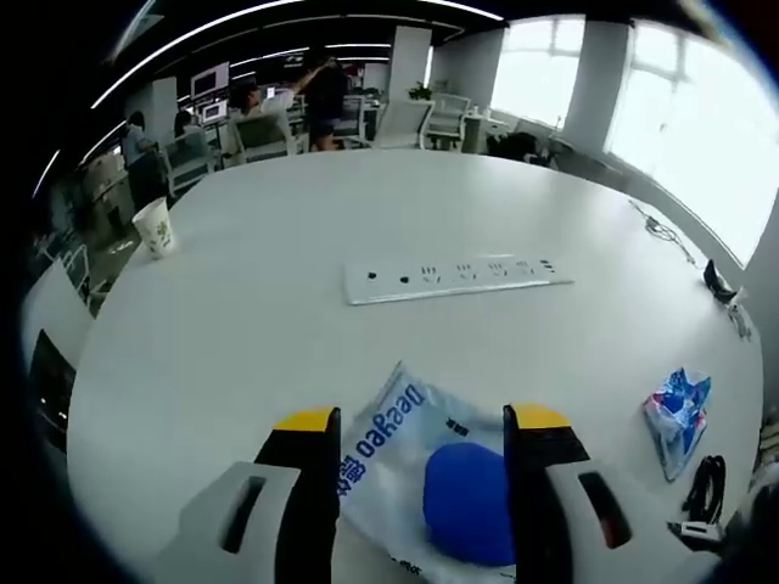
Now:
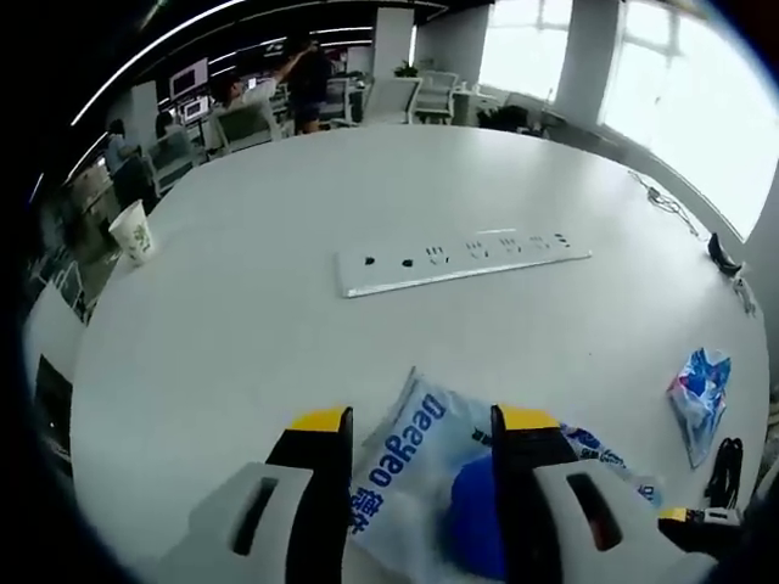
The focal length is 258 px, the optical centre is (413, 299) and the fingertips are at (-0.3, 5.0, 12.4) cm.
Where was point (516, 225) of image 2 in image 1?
[516, 251]
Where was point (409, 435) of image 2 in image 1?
[392, 415]
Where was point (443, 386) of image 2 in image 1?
[424, 380]
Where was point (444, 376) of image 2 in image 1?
[427, 374]
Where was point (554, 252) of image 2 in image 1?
[538, 277]
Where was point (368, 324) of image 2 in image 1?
[367, 328]
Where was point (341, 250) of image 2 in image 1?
[347, 262]
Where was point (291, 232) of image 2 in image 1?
[304, 245]
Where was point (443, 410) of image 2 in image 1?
[422, 399]
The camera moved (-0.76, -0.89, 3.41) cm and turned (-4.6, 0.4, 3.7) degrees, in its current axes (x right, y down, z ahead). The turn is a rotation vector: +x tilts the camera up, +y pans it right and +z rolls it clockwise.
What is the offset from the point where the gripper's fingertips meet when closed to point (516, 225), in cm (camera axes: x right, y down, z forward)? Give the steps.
Match in image 1: (516, 251)
Lens distortion: too large to triangulate
Depth by eye ≈ 28.5 cm
Right of the camera ≈ 12.4 cm
Down from the camera ≈ -8.9 cm
From the fingertips = (right, down, depth) − fingertips = (12.4, -8.9, 28.5) − (-0.3, 5.0, 12.4) = (12.7, -13.9, 16.1) cm
If I closed now, would that point be between the fingertips? no
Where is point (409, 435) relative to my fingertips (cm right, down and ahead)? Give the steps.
Match in image 1: (392, 415)
Lens distortion: too large to triangulate
Depth by eye ≈ 11.7 cm
Right of the camera ≈ -0.2 cm
Down from the camera ≈ 6.9 cm
From the fingertips = (right, down, depth) − fingertips = (-0.2, 6.9, 11.7) − (-0.3, 5.0, 12.4) = (0.1, 1.9, -0.7) cm
If I closed now, would that point be between the fingertips? no
